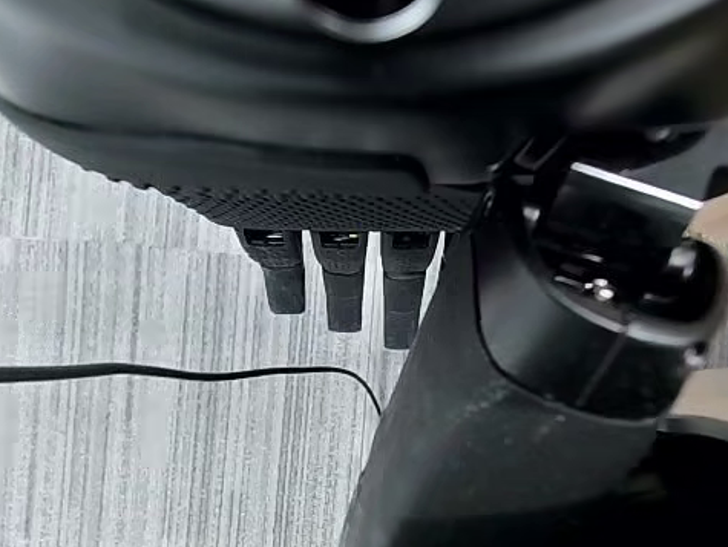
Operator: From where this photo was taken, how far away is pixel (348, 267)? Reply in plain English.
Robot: Roughly 140 mm from the viewpoint.
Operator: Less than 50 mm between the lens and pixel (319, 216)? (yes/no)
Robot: no
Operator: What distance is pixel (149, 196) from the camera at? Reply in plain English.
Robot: Somewhere near 706 mm.
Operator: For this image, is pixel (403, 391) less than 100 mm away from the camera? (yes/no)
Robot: yes
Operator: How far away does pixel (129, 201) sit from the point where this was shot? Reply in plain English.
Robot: Approximately 709 mm.
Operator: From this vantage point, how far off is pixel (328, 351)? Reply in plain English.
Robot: 653 mm from the camera.
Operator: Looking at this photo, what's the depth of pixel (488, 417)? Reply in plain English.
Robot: It's about 63 mm away.
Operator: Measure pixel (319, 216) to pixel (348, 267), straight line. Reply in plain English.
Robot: Looks like 59 mm.
